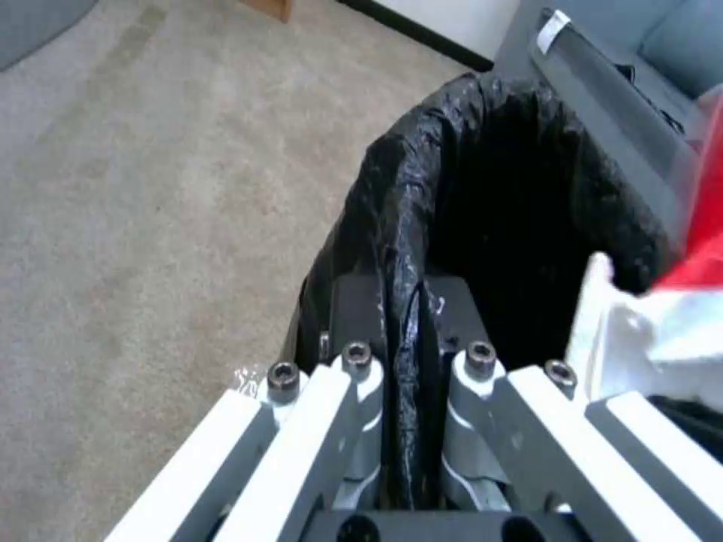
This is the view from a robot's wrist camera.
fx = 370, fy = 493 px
### how much further back is pixel <327, 206> compared to pixel <145, 160>
(Unit: centimetres) Answer in JSON.
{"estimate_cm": 11.1}

### Give the depth of pixel <274, 25> relative to the camera. (Unit: centimetres) Answer in JSON.
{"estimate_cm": 106.7}

### Estimate how far pixel <434, 71> lies from pixel <327, 206> in the physical scene. (Unit: centimetres) Answer in JSON.
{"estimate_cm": 84.7}

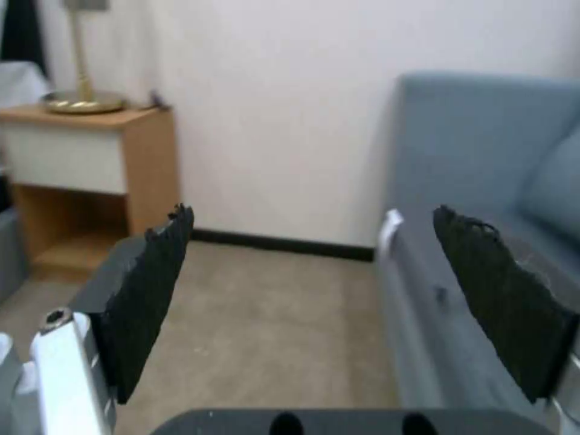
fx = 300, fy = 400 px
### Give the depth of pixel <509, 118> relative to the camera. (Unit: centimetres) Answer in JSON.
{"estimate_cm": 87.0}

### Estimate how far pixel <509, 118> lies from pixel <236, 375> in the physical scene. (Unit: centimetres) Answer in JSON.
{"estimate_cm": 96.5}

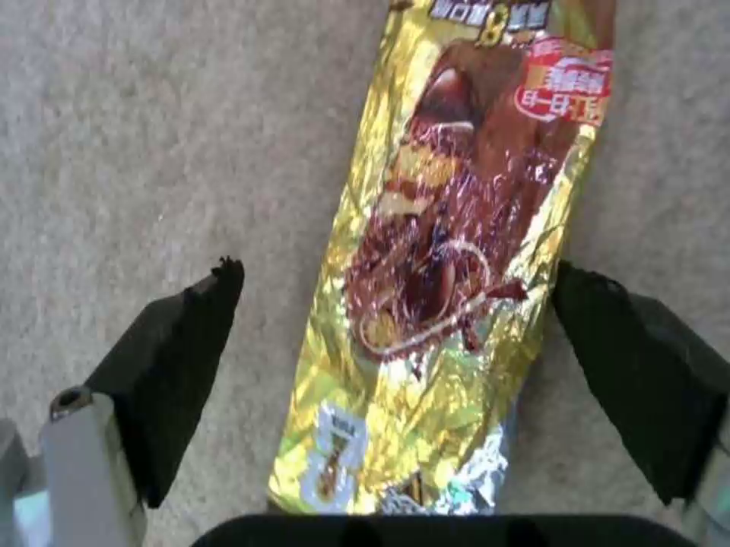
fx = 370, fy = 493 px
### Give the depth of pixel <667, 232> relative to the camera. (Unit: centimetres) Answer in JSON.
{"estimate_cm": 11.2}

### Estimate how far pixel <693, 255> lies from pixel <667, 232> in the physical scene. (Unit: centimetres) Answer in JSON.
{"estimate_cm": 0.8}

